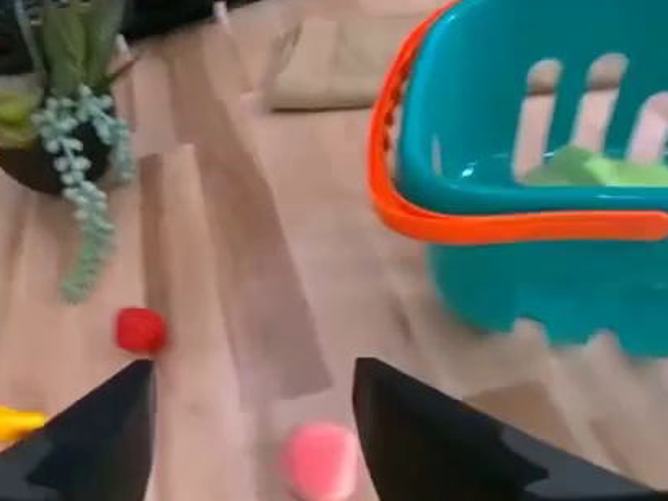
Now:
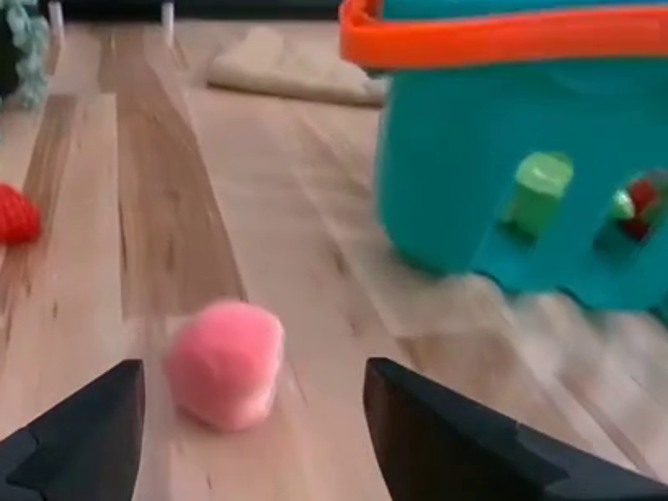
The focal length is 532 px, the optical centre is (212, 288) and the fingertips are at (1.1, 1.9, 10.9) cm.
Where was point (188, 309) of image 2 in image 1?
[288, 395]
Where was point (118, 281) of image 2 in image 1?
[232, 375]
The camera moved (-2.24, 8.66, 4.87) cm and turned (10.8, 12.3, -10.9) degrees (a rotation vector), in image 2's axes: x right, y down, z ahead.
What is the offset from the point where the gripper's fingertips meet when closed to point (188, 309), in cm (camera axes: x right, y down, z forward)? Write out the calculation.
Match in image 1: (288, 395)
Lens distortion: small
With the camera's turn undone = (288, 395) rotated by (-10.8, -12.3, 10.9) degrees = (142, 506)
Disparity in y = 506 - 309 = 197 px
Pixels from centre = 506 - 288 = 218 px
Depth = (focal length * move down - pixels from centre * move ahead) / disparity = (532 * 8.66 - 218 * 4.87) / 197 = (4607.12 - 1061.66) / 197 = 3545.46 / 197 = 18.0 cm
Right of the camera = (x - centre x) * depth / focal length = (188 - 212) * 18.0 / 532 = -0.8 cm
Down from the camera = (y - centre y) * depth / focal length = (309 - 288) * 18.0 / 532 = 0.7 cm
Offset = (right, down, depth) - fingertips = (-0.8, 0.7, 18.0) - (1.1, 1.9, 10.9) = (-1.9, -1.2, 7.1) cm
Between the fingers? no
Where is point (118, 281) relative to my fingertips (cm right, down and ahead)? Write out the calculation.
Match in image 1: (232, 375)
Lens distortion: small
With the camera's turn undone = (232, 375) rotated by (-10.8, -12.3, 10.9) degrees = (87, 476)
Disparity in y = 476 - 281 = 195 px
Pixels from centre = 476 - 288 = 188 px
Depth = (focal length * move down - pixels from centre * move ahead) / disparity = (532 * 8.66 - 188 * 4.87) / 195 = (4607.12 - 915.56) / 195 = 3691.56 / 195 = 18.9 cm
Right of the camera = (x - centre x) * depth / focal length = (118 - 212) * 18.9 / 532 = -3.3 cm
Down from the camera = (y - centre y) * depth / focal length = (281 - 288) * 18.9 / 532 = -0.2 cm
Offset = (right, down, depth) - fingertips = (-3.3, -0.2, 18.9) - (1.1, 1.9, 10.9) = (-4.4, -2.1, 8.0) cm
Between the fingers? no
